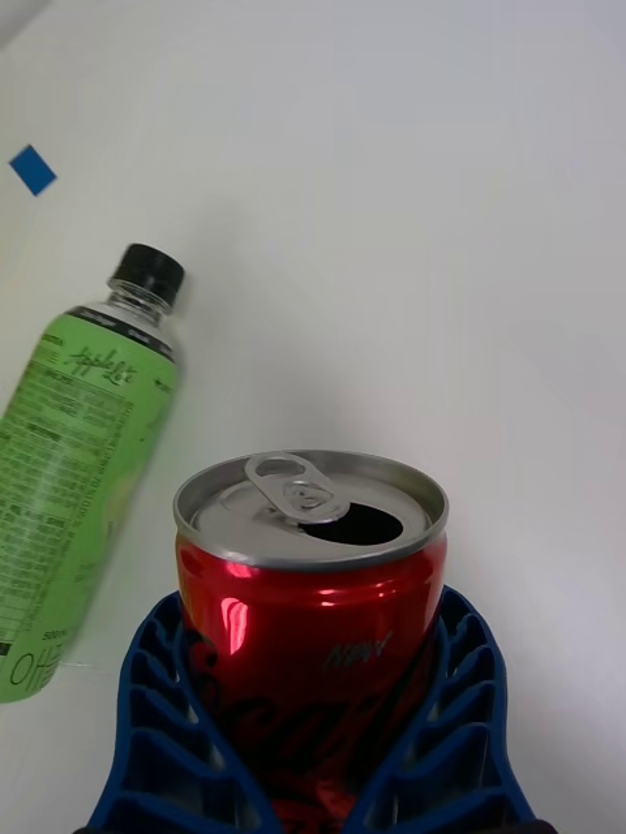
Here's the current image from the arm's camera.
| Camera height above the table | 24.1 cm |
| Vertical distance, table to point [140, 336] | 4.9 cm |
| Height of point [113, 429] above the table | 4.9 cm |
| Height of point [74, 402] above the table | 6.1 cm |
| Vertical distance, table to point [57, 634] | 3.4 cm |
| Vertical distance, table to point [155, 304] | 3.5 cm |
